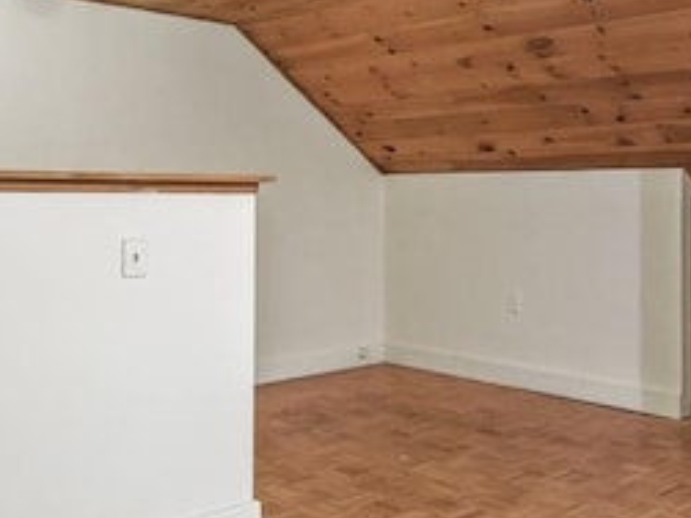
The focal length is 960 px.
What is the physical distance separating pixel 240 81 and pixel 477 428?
90.7 inches

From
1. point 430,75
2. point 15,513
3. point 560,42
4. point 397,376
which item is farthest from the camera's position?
point 397,376

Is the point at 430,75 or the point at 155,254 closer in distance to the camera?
the point at 155,254

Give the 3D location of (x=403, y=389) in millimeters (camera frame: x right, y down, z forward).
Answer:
(338, 718, 5364)

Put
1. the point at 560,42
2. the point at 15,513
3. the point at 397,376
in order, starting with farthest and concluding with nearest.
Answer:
the point at 397,376 → the point at 560,42 → the point at 15,513

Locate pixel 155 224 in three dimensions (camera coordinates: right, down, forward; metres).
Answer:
(-0.54, -0.11, 2.95)

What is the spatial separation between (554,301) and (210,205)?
2.56 metres

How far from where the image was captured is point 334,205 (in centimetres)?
587

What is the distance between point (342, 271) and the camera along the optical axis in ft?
19.5

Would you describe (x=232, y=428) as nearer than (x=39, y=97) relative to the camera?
Yes

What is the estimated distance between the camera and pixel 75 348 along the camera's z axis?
284 centimetres

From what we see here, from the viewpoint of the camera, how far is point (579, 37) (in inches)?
150

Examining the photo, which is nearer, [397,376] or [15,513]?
[15,513]

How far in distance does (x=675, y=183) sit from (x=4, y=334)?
3.04 meters

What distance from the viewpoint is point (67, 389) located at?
111 inches

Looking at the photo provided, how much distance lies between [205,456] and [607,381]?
95.9 inches

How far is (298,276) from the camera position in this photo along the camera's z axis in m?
5.74

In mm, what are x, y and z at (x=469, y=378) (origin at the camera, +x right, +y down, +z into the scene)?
(731, 692, 5559)

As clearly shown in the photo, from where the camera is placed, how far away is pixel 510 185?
528 cm

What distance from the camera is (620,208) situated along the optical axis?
4.67m

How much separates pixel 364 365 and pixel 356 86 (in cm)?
179

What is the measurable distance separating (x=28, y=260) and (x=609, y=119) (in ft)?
8.74

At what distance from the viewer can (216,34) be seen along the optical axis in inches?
207
